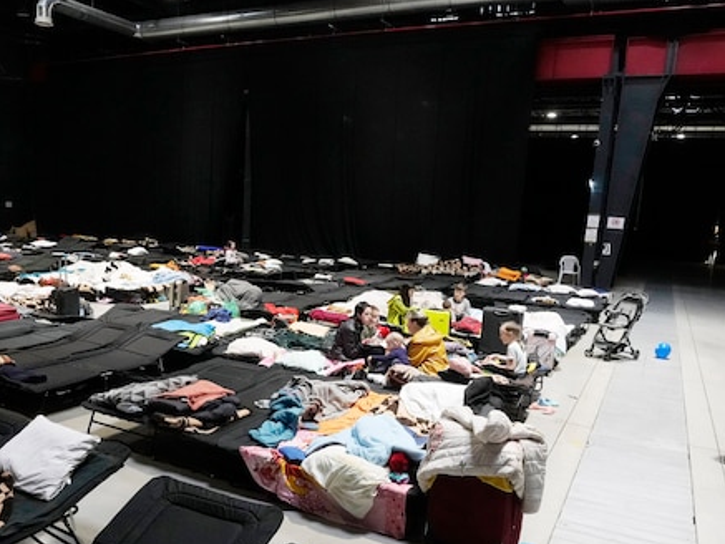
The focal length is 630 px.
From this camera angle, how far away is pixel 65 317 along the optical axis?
644 cm

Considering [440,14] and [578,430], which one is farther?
[440,14]

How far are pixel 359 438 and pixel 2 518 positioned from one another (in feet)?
5.92

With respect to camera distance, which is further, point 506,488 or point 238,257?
point 238,257

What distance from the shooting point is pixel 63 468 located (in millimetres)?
2760

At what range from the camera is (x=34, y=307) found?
24.8 feet

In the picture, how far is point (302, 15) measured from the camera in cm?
1200

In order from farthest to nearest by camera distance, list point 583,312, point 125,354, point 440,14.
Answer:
point 440,14 → point 583,312 → point 125,354

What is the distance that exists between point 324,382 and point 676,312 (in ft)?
25.5

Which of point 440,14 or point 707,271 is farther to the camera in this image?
point 707,271

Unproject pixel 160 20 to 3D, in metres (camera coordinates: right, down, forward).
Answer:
(-4.24, -5.09, 13.47)

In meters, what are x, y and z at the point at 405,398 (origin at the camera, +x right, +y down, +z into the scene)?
(0.28, 0.87, 4.23)

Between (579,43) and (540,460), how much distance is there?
10454 millimetres

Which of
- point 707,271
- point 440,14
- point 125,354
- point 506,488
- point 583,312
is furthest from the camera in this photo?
point 707,271

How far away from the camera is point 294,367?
5.14 meters

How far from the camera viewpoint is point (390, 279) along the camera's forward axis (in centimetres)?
1094

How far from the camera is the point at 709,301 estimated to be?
11869 millimetres

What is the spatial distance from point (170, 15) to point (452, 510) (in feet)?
48.0

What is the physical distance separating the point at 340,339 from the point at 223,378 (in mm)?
1416

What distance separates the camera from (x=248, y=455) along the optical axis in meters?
3.38

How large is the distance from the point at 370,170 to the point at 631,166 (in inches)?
198

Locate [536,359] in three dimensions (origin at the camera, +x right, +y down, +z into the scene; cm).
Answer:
(155, 83, 586)

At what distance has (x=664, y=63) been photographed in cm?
1092
